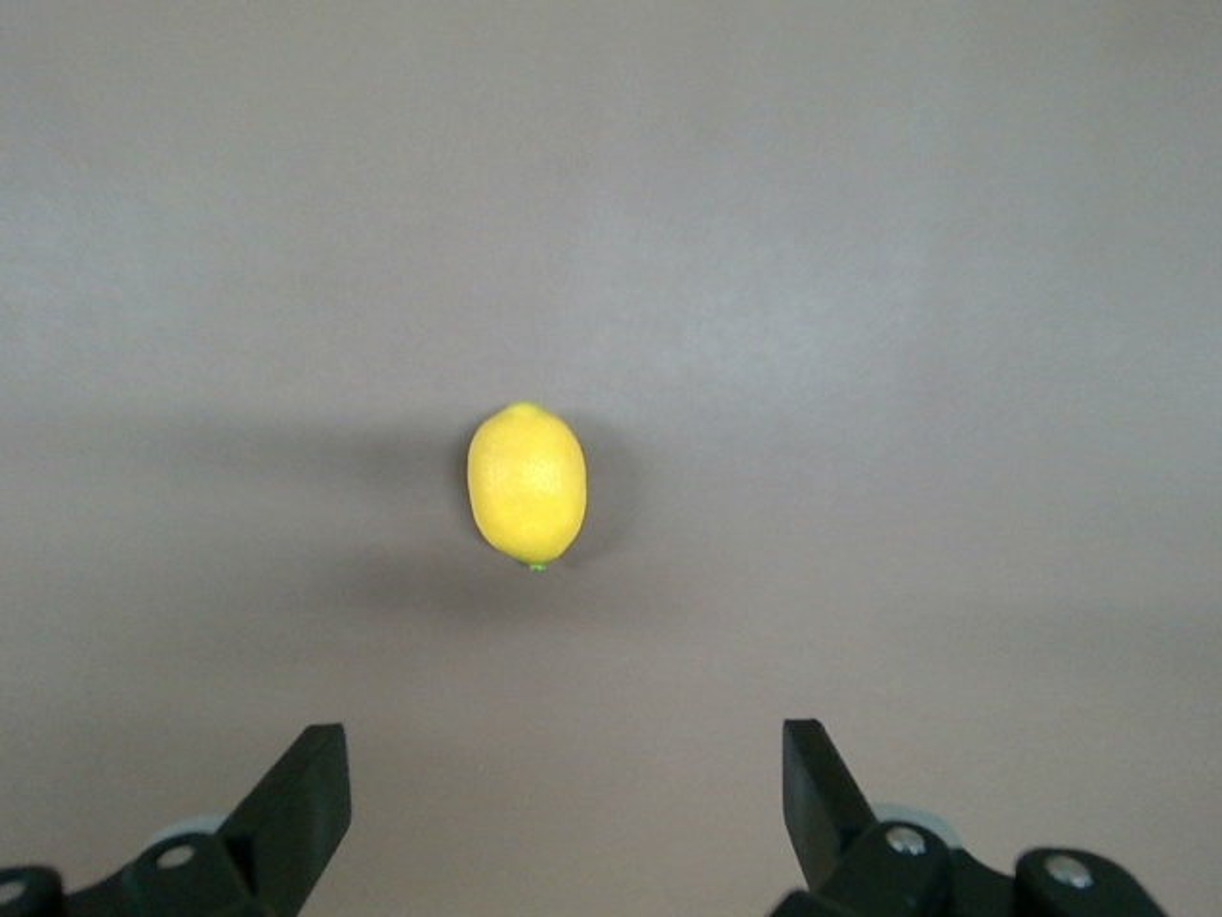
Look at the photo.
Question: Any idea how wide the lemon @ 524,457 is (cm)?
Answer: 5.8 centimetres.

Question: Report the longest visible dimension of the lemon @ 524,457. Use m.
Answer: 0.082 metres.

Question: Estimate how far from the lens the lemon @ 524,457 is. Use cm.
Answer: 36.0 centimetres.

